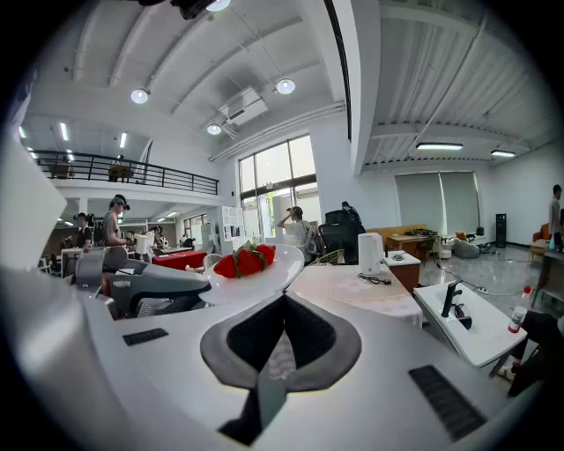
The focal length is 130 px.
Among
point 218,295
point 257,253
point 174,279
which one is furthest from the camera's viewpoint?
point 257,253

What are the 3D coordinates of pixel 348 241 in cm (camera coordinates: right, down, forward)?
(80.6, 19.4, 157.6)

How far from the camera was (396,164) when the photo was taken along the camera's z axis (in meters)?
3.128

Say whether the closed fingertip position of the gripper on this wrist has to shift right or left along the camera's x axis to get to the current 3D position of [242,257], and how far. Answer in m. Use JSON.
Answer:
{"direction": "left", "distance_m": 0.051}

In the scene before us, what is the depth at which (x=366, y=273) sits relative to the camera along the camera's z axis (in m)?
0.756

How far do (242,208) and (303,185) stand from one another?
2.905 meters

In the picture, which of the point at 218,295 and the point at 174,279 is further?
the point at 218,295

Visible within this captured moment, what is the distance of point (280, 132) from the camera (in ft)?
15.660

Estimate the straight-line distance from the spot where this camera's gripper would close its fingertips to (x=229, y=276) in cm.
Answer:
9.7

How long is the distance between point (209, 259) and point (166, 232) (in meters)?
6.648

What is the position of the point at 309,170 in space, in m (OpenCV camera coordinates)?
(0.936, -2.099, 4.690)

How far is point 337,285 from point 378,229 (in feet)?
11.888

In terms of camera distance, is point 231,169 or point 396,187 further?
point 231,169

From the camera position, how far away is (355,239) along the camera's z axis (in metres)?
1.516

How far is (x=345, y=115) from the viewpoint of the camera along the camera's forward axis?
3.726 metres

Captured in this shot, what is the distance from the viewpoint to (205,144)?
17.596 ft

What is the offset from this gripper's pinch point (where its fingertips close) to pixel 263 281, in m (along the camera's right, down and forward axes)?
(-0.018, 0.014, 0.047)

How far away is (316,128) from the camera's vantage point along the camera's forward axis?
4211mm

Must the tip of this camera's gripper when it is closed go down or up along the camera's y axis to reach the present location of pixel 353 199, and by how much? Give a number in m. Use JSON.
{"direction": "up", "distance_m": 0.890}

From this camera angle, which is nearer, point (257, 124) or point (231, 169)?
point (257, 124)

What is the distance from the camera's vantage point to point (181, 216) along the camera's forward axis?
6197 mm

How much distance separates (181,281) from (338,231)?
168.1cm

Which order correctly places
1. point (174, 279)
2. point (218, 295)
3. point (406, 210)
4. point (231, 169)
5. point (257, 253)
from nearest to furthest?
point (174, 279)
point (218, 295)
point (257, 253)
point (406, 210)
point (231, 169)

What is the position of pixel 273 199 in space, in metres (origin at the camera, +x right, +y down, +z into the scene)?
(-0.319, -0.780, 3.764)

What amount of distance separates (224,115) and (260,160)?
248.4cm

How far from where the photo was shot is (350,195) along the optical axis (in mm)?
3834

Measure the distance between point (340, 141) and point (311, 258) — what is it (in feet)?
13.732
